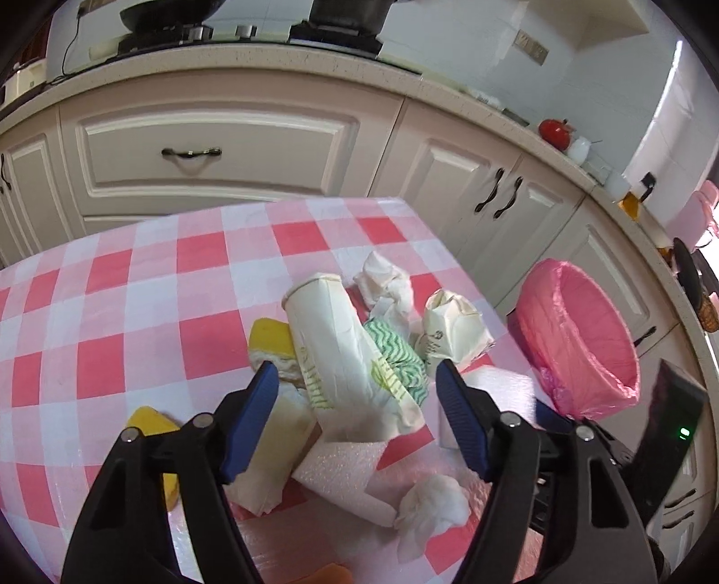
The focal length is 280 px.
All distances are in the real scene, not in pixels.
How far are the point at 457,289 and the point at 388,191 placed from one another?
0.305 meters

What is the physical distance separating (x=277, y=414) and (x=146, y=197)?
571 mm

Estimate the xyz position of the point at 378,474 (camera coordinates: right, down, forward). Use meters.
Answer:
(0.015, 0.133, 0.176)

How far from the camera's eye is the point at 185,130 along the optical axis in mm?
365

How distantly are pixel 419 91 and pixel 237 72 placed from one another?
0.977 ft

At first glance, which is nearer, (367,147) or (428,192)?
(367,147)

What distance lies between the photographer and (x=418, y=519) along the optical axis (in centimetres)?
12.8

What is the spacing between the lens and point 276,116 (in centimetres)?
39.1

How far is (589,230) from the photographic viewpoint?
560 millimetres

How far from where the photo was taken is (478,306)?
32.7 centimetres

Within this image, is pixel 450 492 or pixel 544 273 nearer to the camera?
pixel 450 492

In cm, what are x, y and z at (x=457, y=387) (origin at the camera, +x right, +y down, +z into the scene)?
(3.6, 3.4, 9.3)

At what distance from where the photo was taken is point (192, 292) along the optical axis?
22.6 centimetres

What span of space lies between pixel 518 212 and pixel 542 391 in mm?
522

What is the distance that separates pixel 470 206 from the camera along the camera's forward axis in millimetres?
593

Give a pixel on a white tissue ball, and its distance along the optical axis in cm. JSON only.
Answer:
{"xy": [431, 499], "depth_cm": 13.7}

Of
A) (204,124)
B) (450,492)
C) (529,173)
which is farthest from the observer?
(529,173)

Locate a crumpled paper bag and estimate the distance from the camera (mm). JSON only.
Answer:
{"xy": [337, 354], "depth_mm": 126}

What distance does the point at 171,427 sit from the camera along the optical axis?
0.423 feet
